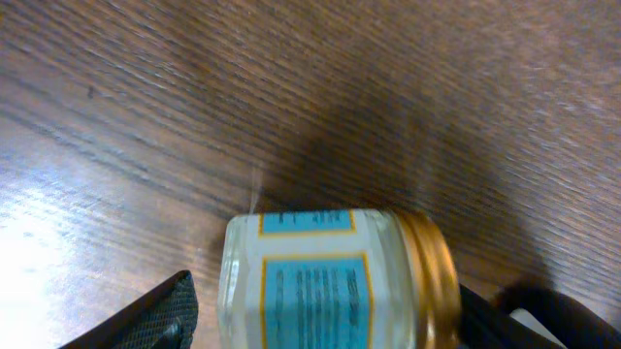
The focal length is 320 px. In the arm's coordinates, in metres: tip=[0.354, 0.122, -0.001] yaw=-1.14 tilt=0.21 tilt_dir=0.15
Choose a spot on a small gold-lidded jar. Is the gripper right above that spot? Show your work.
Small gold-lidded jar: at (340, 276)
Where the gripper would land: (307, 268)
Gap right in the image ≈ 0.006 m
Gap up in the image ≈ 0.016 m (measured parallel to the ground, though from here the point appears below the landing spot)
Image right, in the arm's axes = (cos(yaw), sin(yaw)) = (cos(-1.14), sin(-1.14)) = (0.418, -0.909)
Image up, in the arm's axes = (-sin(yaw), cos(yaw)) = (0.909, 0.418)
Move = gap right × image right + gap up × image up = 0.006 × (0.418, -0.909) + 0.016 × (0.909, 0.418) = (0.017, 0.001) m
Target = tip + move = (0.354, 0.122) + (0.017, 0.001) = (0.371, 0.123) m
Distance to move = √(0.017² + 0.001²) = 0.017 m
Lined up (within 0.02 m)? 0.017 < 0.02, so yes
